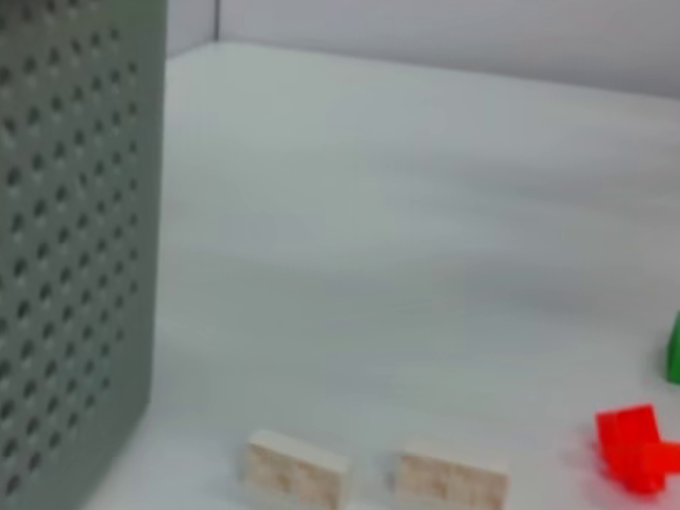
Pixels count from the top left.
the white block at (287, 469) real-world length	3 centimetres
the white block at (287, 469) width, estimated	2 centimetres
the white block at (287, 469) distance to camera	30 centimetres
